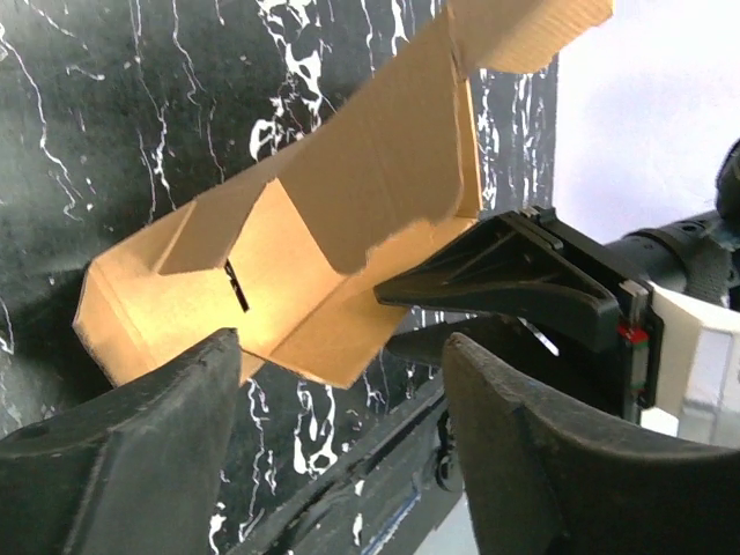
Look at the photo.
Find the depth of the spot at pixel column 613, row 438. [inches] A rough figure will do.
3 inches
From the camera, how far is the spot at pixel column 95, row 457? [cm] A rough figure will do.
6 centimetres
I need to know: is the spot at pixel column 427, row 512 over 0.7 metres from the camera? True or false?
False
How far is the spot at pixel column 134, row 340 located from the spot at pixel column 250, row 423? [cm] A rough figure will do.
9 centimetres
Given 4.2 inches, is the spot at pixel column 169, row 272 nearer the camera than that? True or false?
False
